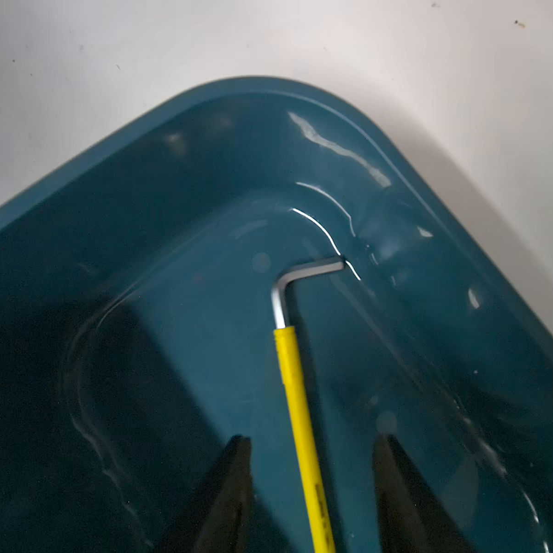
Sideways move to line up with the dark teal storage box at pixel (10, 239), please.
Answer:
Left: 9 cm.
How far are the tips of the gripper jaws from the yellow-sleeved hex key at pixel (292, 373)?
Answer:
4 cm.
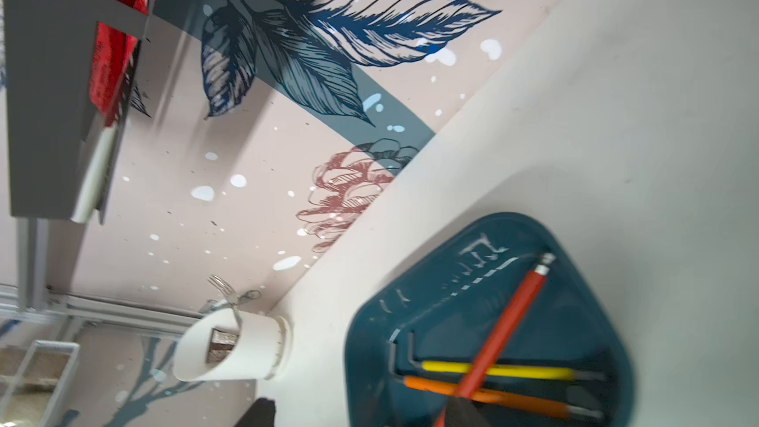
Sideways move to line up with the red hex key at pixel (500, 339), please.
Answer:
Right: 12 cm.
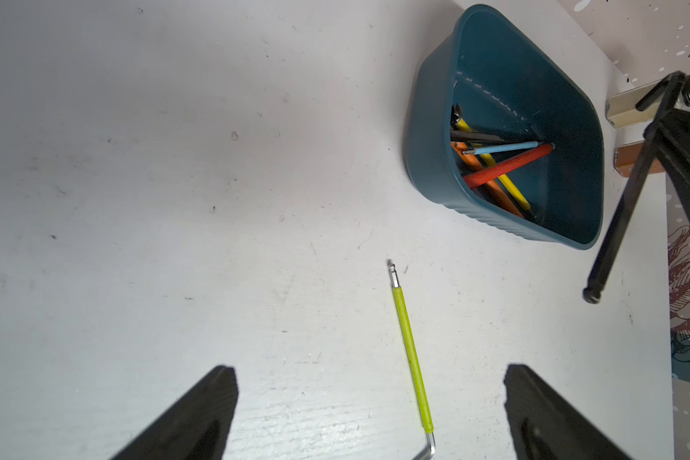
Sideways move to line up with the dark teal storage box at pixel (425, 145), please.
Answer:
Right: 4 cm.
